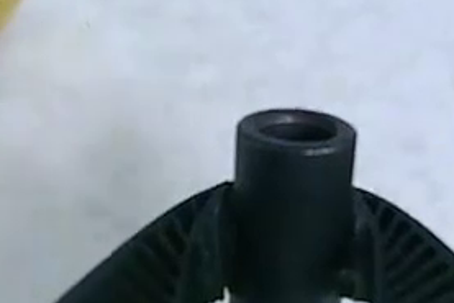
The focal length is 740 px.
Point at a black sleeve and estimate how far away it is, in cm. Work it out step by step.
Location: (295, 159)
Endpoints: (234, 231), (352, 235)
Size in pixels = sqrt((352 - 234)^2 + (235 - 231)^2) = 118 px
Real size: about 1.9 cm
Depth = focal length * real size / size in pixels = 740 * 1.9 / 118 = 11.9 cm
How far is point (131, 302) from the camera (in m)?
0.099
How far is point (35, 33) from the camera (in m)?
0.222
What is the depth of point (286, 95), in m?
0.225
